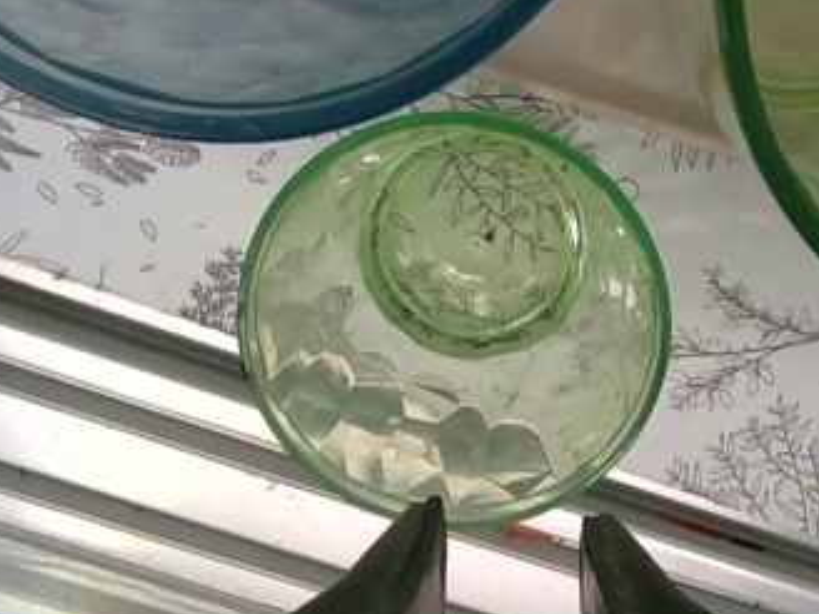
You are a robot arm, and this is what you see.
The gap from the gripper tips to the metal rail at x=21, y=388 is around 7 inches.
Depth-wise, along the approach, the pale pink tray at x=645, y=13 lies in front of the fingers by 5 inches.
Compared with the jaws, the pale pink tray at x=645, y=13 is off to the right.
